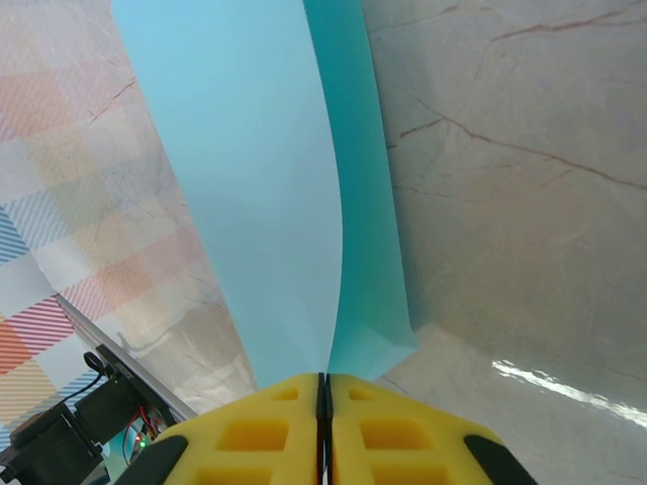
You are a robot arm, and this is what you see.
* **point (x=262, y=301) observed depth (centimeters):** 15.1
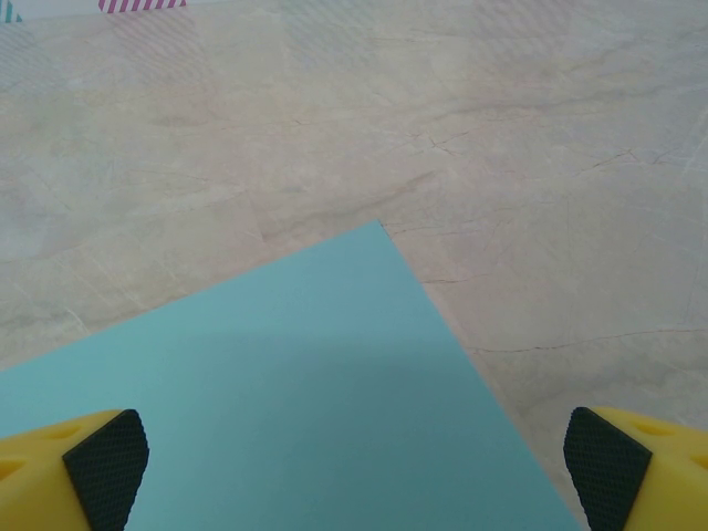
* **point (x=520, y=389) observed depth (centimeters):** 15.9
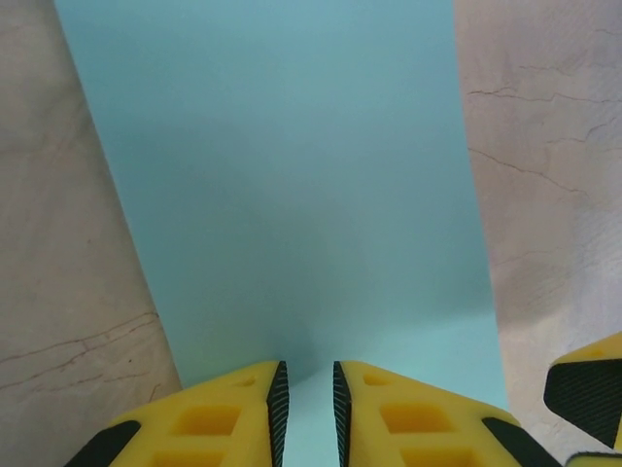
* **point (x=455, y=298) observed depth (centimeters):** 12.8
